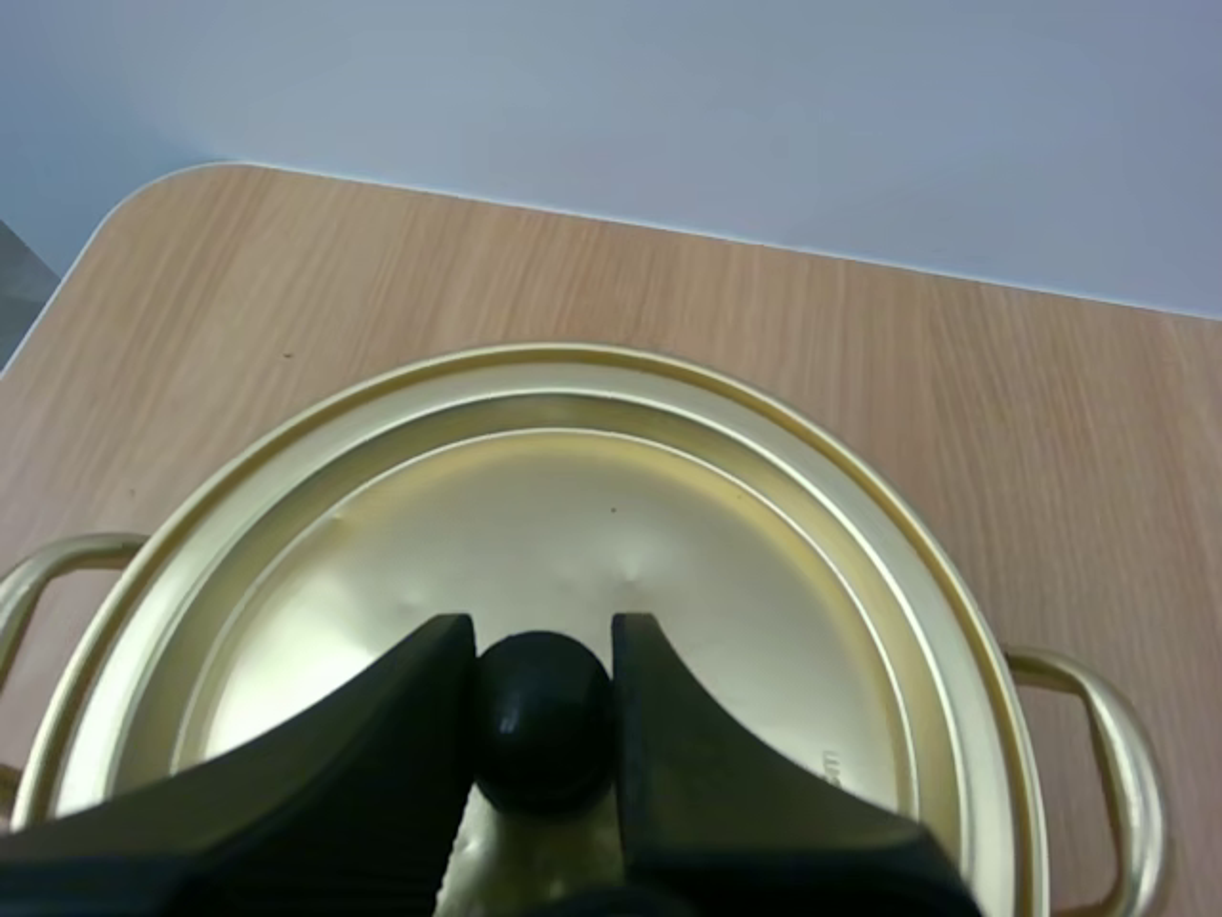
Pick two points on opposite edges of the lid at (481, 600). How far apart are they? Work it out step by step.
True size ~ 17.1 cm
Edges: (130, 568), (996, 648)
Size in pixels = sqrt((996 - 130)**2 + (648 - 568)**2) = 870 px
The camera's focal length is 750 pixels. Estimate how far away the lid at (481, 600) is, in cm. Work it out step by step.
Depth = focal length * true size / size in pixels = 750 * 17.1 / 870 = 14.7 cm
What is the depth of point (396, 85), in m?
0.25
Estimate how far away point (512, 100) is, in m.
0.25
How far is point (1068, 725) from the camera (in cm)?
21.7
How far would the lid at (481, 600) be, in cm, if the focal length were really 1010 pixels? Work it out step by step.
Depth = focal length * true size / size in pixels = 1010 * 17.1 / 870 = 19.9 cm
